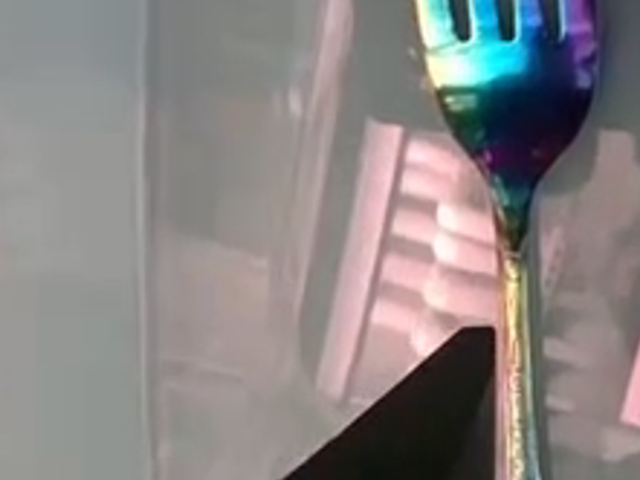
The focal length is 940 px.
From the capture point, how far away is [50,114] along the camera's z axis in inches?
6.16

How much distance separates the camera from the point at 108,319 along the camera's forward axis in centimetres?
17.0

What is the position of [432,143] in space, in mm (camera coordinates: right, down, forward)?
(16, -14, 133)

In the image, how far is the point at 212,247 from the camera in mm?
155

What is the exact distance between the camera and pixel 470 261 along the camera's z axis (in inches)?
5.48

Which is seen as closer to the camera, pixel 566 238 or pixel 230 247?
pixel 566 238

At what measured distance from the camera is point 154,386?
17.3cm

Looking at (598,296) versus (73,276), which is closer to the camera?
(598,296)

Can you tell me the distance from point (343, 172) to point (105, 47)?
40 millimetres

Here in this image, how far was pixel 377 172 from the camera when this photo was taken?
0.451 ft

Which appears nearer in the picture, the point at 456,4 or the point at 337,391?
the point at 456,4

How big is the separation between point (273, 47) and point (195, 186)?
0.091ft

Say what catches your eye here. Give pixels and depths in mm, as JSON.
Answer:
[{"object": "shiny blue fork", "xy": [505, 76], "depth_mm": 117}]

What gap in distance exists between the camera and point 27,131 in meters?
0.159

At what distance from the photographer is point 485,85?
4.66 inches

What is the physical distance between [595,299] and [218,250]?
0.060 meters

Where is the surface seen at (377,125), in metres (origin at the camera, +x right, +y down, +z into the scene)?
(0.009, -0.016, 0.134)

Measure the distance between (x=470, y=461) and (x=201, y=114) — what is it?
8.2 centimetres
